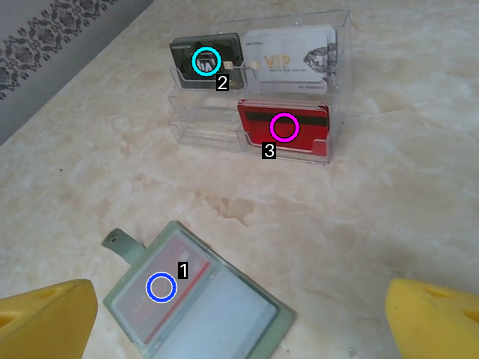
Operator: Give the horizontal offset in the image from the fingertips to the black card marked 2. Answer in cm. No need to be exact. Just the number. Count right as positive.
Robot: -4
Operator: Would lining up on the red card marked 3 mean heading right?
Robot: yes
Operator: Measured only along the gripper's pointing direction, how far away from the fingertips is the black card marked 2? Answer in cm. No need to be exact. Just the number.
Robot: 29
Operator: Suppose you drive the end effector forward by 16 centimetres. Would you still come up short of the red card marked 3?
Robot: yes
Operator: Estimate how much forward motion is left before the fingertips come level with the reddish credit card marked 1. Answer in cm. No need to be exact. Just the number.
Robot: 13
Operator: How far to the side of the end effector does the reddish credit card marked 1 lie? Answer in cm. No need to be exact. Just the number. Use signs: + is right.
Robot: -7
